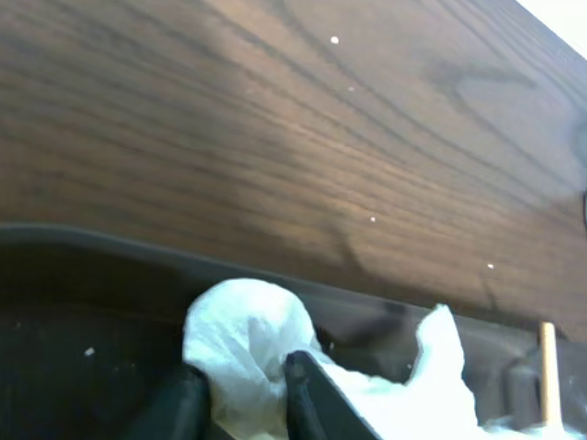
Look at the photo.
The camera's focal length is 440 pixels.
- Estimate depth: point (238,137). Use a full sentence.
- The camera sees point (238,137) at a depth of 13.4cm.
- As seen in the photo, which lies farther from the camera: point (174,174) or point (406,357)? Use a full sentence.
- In terms of distance to the camera, between point (174,174) and point (406,357) the larger belongs to point (406,357).
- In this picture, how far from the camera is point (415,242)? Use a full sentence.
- The estimated depth of point (415,242) from the camera is 17.5cm.
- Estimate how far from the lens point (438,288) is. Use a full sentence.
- The camera sees point (438,288) at a depth of 17.7cm.
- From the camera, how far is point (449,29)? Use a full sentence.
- From the lens, point (449,29) is about 23.6cm away.
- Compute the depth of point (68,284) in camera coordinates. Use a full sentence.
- In this image, the depth of point (68,284) is roughly 8.9cm.
